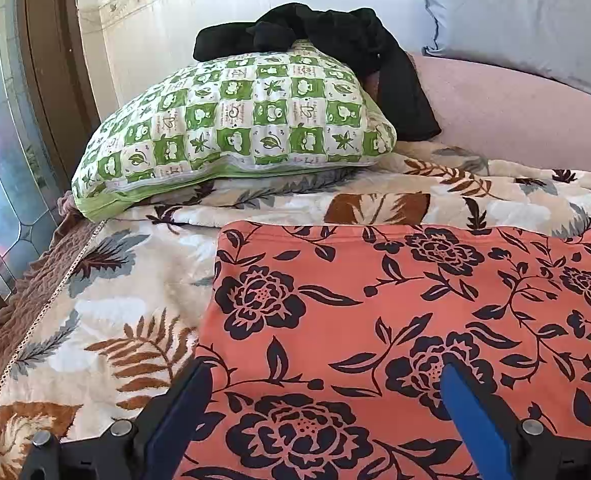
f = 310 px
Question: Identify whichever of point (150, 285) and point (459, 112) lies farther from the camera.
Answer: Point (459, 112).

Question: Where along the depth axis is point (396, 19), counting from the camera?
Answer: 0.592 m.

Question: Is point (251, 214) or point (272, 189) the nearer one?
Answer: Point (251, 214).

